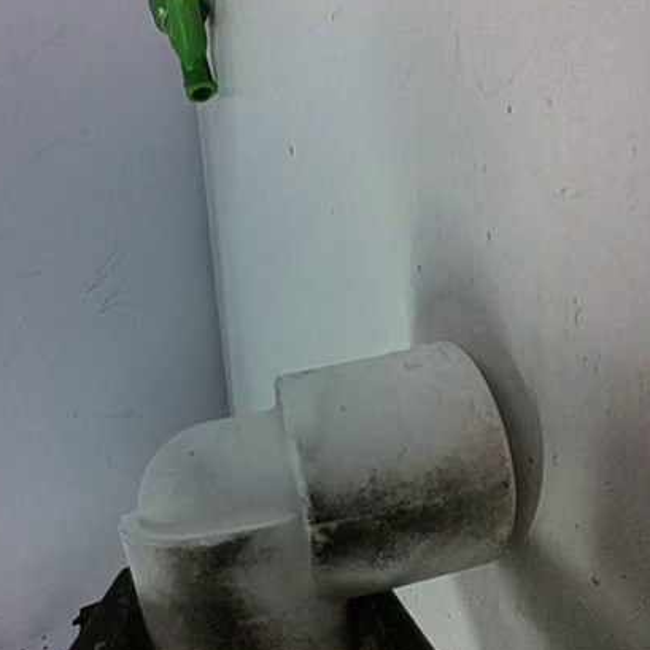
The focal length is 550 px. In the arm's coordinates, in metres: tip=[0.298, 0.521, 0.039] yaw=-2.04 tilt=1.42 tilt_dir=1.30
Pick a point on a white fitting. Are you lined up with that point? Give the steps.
White fitting: at (372, 483)
Spot straight below the gripper: (437, 554)
Error right in the image ≈ 0.006 m (as if seen from straight overhead; perspective puts the point's pixel left of the landing spot)
Error up in the image ≈ 0.040 m
Image right, in the arm's axes = (cos(yaw), sin(yaw)) = (cos(-2.04), sin(-2.04)) = (-0.452, -0.892)
Image up, in the arm's axes = (-sin(yaw), cos(yaw)) = (0.892, -0.452)
Move = error right × image right + error up × image up = 0.006 × (-0.452, -0.892) + 0.040 × (0.892, -0.452) = (0.033, -0.023) m
Goal = tip + move = (0.298, 0.521) + (0.033, -0.023) = (0.331, 0.498) m
Distance to move = √(0.033² + (-0.023)²) = 0.040 m
Lined up (within 0.02 m)? 0.040 ≥ 0.02, so no
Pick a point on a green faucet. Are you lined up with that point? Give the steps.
Green faucet: at (181, 13)
Spot straight below the gripper: (437, 554)
Error right in the image ≈ -0.294 m
Error up in the image ≈ 0.065 m
Image right, in the arm's axes = (cos(yaw), sin(yaw)) = (cos(-2.04), sin(-2.04)) = (-0.452, -0.892)
Image up, in the arm's axes = (-sin(yaw), cos(yaw)) = (0.892, -0.452)
Move = error right × image right + error up × image up = -0.294 × (-0.452, -0.892) + 0.065 × (0.892, -0.452) = (0.191, 0.233) m
Goal = tip + move = (0.298, 0.521) + (0.191, 0.233) = (0.489, 0.754) m
Distance to move = √(0.191² + 0.233²) = 0.301 m
Lined up (within 0.02 m)? 0.301 ≥ 0.02, so no
